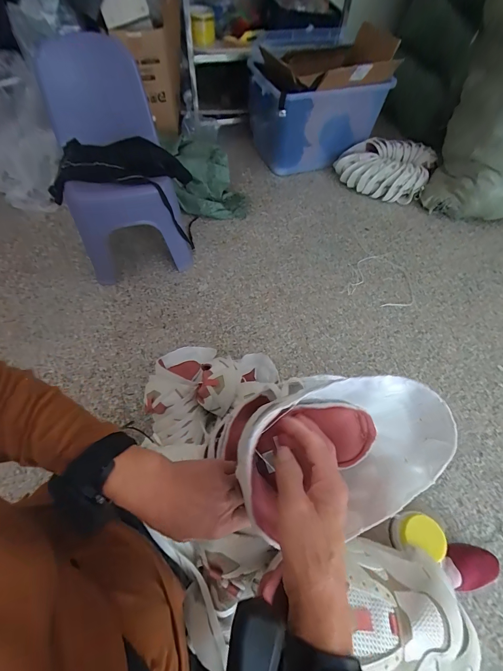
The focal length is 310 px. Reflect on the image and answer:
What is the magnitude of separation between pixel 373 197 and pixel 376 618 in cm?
146.4

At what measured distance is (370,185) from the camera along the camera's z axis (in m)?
1.353

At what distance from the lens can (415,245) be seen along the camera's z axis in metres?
1.263

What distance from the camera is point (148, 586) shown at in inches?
13.34

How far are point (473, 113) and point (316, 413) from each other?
4.718ft

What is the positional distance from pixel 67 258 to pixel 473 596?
1561mm

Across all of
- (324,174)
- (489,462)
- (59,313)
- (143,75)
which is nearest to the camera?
(489,462)

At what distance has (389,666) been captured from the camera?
303mm

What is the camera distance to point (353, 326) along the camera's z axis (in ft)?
3.492

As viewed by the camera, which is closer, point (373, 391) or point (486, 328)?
point (373, 391)

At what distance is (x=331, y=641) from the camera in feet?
0.660

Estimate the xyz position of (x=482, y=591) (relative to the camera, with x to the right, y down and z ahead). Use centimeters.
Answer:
(52.9, 58.6, 70.0)

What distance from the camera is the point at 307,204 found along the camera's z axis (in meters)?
1.375

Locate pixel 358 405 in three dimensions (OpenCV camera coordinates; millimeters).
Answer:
(111, 73, 320)

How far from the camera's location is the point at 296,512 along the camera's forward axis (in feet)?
0.795

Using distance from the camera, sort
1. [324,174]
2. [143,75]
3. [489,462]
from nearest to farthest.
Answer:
[489,462] → [143,75] → [324,174]

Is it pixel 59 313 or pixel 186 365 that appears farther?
pixel 59 313

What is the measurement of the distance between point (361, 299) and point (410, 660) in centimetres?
96.3

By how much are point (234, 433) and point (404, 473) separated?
0.193 m

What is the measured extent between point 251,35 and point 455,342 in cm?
152.3

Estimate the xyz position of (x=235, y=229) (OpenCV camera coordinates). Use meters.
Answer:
(-0.066, -0.447, 1.288)

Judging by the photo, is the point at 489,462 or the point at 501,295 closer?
the point at 489,462

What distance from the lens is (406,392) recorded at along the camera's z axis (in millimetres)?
296
